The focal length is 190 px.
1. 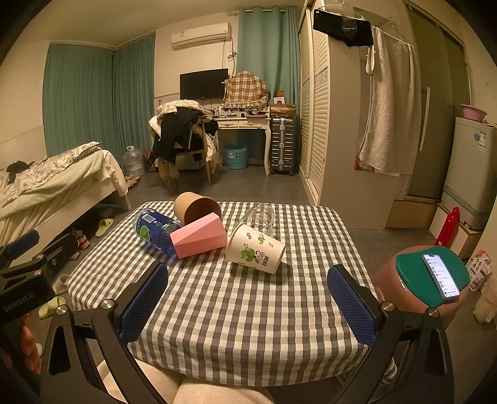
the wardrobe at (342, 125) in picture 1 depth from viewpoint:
96.1cm
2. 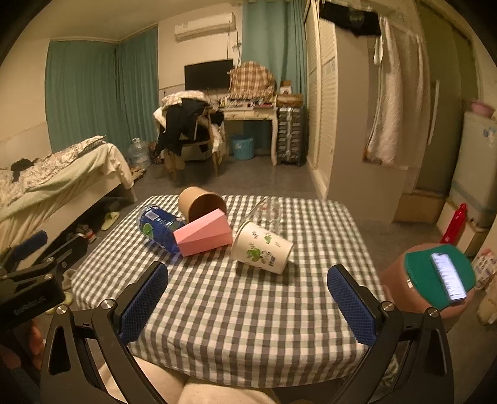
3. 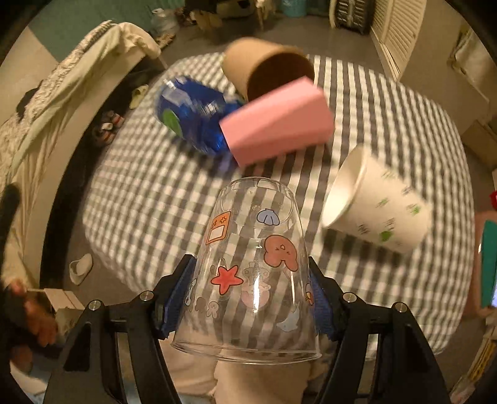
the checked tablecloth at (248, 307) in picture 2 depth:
23.9cm
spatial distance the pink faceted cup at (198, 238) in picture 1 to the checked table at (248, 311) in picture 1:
15.0cm
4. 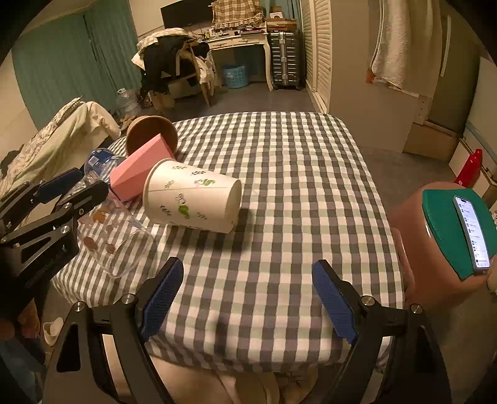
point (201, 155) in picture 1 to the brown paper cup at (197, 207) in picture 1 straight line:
208.7cm
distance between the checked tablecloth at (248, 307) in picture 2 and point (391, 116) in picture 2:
119.7cm
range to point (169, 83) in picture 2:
233.5cm
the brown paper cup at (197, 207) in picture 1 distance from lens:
38.1cm
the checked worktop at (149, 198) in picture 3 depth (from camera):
20.5cm
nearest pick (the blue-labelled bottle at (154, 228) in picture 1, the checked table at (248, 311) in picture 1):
the checked table
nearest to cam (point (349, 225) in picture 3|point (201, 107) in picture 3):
point (349, 225) in picture 3
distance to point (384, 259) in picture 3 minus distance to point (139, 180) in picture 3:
-7.4cm
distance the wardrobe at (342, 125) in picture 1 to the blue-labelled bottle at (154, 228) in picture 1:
110.8cm
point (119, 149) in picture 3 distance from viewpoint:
24.5cm
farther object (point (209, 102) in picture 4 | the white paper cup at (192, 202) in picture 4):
point (209, 102) in picture 4
